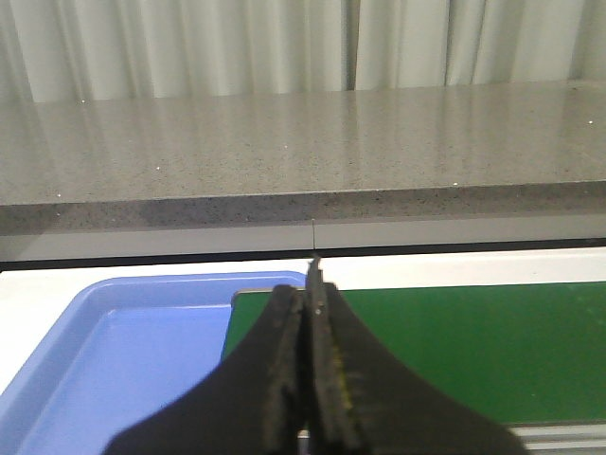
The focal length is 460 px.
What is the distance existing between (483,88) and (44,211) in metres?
0.923

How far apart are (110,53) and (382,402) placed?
1.213m

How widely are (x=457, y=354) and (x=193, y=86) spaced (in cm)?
101.1

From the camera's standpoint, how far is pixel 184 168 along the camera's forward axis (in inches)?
26.59

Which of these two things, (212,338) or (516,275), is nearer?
(212,338)

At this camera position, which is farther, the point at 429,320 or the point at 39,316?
the point at 39,316

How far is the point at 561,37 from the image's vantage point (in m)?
1.102

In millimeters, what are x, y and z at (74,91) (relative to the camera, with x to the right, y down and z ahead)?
(-577, -289, 1176)

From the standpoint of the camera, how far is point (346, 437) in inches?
2.49

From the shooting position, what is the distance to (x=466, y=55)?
111.6 cm

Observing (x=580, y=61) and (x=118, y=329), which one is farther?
(x=580, y=61)

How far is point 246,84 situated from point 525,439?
1029 mm

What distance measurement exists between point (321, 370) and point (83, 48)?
1209mm

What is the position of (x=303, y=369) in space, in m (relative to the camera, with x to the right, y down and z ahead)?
(0.000, 0.034, 0.098)

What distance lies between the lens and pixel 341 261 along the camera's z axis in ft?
2.024

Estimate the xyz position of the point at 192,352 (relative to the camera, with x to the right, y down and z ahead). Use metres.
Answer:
(-0.109, 0.143, 0.458)

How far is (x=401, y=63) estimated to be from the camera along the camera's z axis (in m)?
1.138

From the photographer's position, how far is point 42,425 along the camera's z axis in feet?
1.271

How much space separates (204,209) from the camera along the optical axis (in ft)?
1.917

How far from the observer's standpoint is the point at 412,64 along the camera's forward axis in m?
1.131

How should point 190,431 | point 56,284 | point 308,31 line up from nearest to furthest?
point 190,431
point 56,284
point 308,31

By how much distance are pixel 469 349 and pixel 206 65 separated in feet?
3.211

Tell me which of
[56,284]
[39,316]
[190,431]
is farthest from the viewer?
[56,284]
